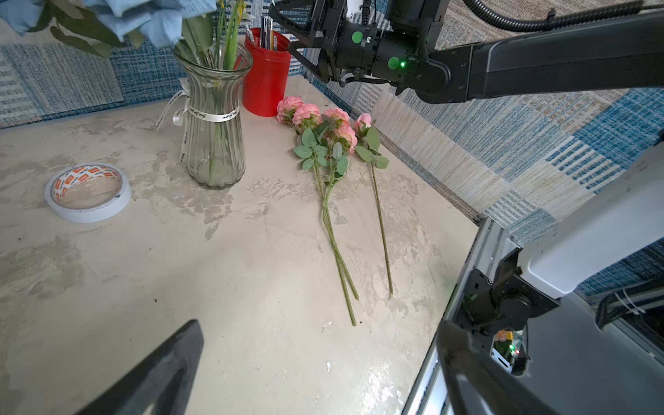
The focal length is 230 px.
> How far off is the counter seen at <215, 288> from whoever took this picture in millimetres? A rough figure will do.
335
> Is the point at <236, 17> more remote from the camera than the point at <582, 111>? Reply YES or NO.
NO.
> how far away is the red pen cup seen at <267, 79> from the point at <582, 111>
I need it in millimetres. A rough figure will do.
642
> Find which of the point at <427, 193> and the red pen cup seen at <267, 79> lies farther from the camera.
point at <427, 193>
